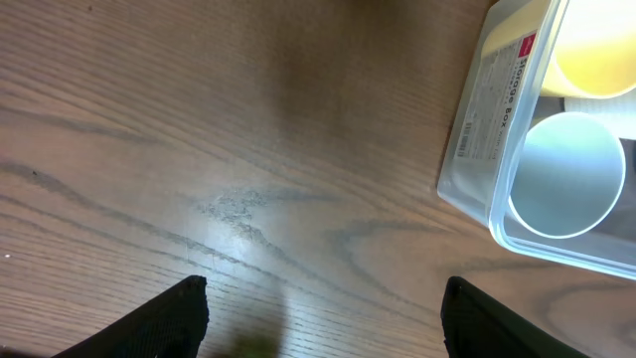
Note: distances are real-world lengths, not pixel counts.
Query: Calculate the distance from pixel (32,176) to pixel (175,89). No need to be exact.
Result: 13 cm.
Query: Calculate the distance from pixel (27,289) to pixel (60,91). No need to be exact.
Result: 16 cm.
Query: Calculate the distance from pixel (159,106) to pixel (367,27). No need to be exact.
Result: 17 cm.
